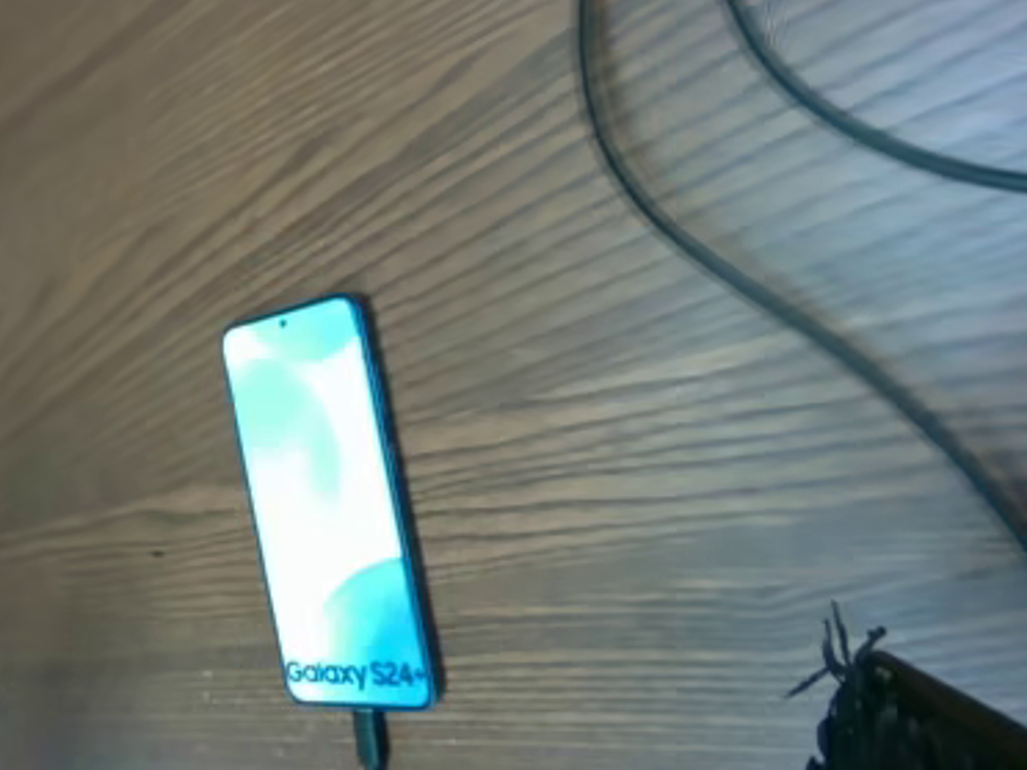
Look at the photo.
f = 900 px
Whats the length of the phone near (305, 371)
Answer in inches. Approx. 6.3 in.
